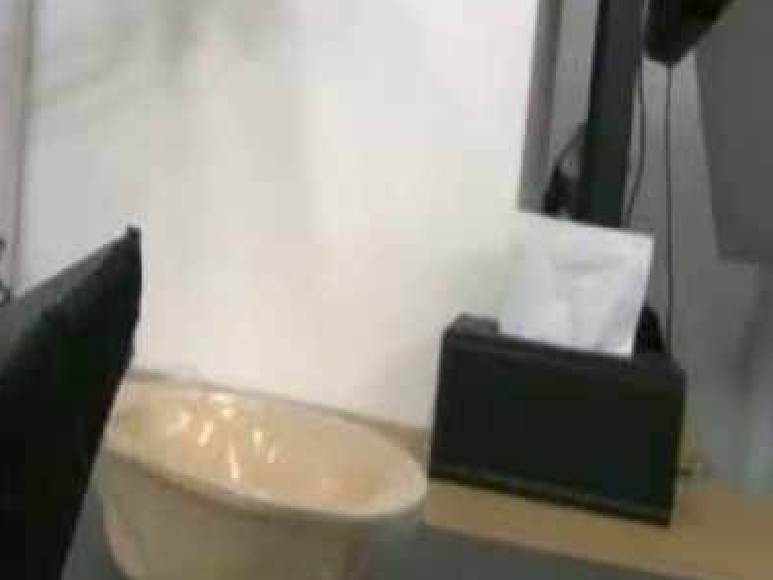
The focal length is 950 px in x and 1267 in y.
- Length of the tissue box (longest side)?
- 7.8 inches
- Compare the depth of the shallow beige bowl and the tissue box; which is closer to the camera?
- The shallow beige bowl
